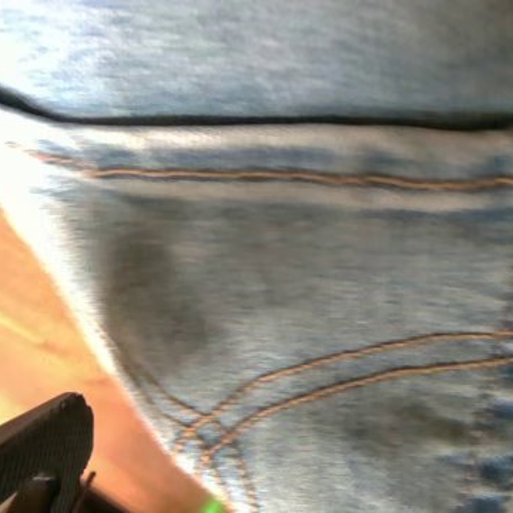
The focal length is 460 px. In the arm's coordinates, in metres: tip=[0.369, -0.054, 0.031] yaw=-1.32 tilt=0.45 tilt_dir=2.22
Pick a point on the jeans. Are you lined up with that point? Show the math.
Jeans: at (386, 214)
Spot straight below the gripper: (366, 312)
Offset right in the picture ≈ 0.002 m
Offset up in the picture ≈ 0.028 m
Picture right, in the arm's axes = (cos(yaw), sin(yaw)) = (cos(-1.32), sin(-1.32)) = (0.248, -0.969)
Picture up, in the arm's axes = (-sin(yaw), cos(yaw)) = (0.969, 0.248)
Move = offset right × picture right + offset up × picture up = 0.002 × (0.248, -0.969) + 0.028 × (0.969, 0.248) = (0.028, 0.005) m
Target = tip + move = (0.369, -0.054) + (0.028, 0.005) = (0.397, -0.049) m
Length of the move = √(0.028² + 0.005²) = 0.028 m
Lined up (within 0.02 m)? 0.028 ≥ 0.02, so no
